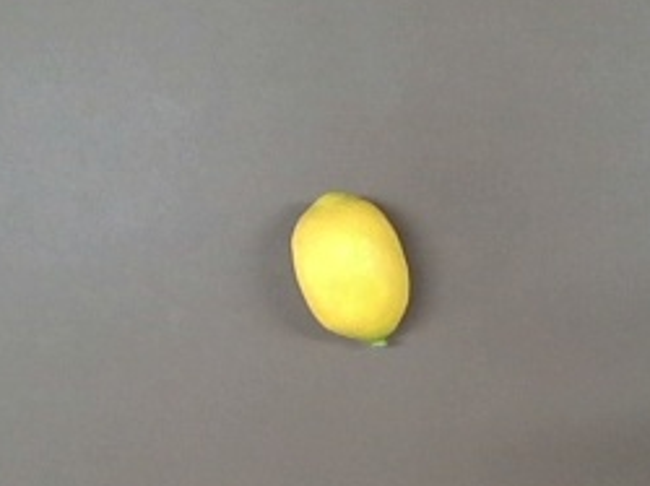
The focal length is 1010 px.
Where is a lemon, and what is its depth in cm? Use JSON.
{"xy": [349, 253], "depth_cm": 55.8}
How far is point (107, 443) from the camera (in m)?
0.634
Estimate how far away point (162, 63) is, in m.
0.603
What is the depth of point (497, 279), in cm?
61.4
